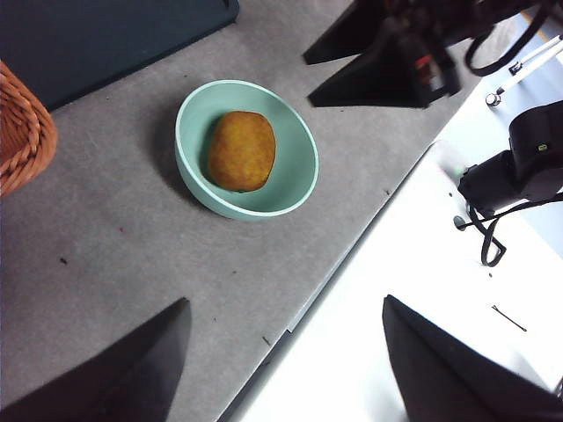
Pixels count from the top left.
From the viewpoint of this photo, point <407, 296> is 0.40 m away.
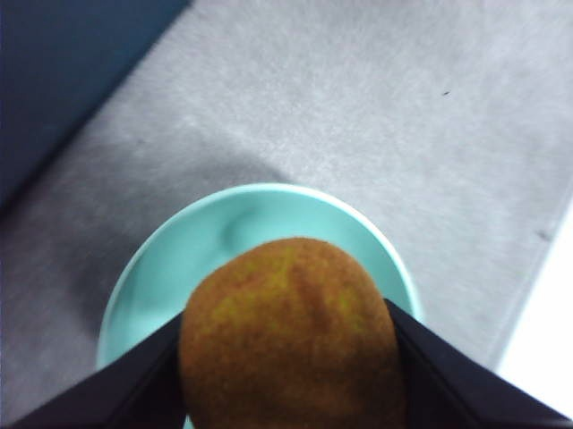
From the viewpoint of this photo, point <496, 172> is 0.25 m away.
